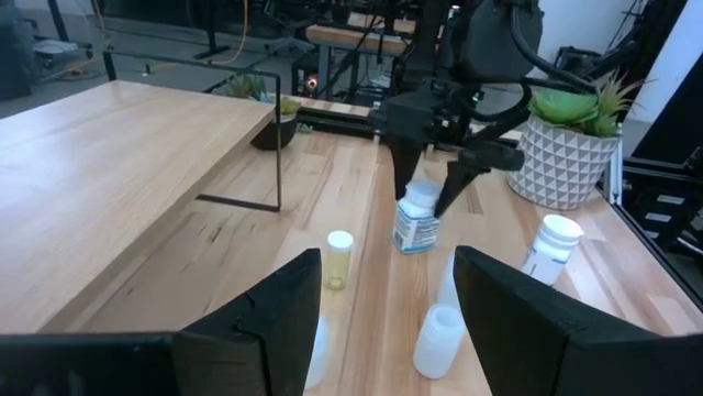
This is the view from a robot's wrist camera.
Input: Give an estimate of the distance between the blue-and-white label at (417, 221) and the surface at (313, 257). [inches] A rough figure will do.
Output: 13 inches
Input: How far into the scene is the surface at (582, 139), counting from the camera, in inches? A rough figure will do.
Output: 20 inches
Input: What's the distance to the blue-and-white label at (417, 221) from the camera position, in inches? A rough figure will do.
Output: 16 inches
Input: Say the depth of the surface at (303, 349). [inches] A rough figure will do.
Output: 3 inches
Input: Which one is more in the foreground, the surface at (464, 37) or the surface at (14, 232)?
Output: the surface at (14, 232)
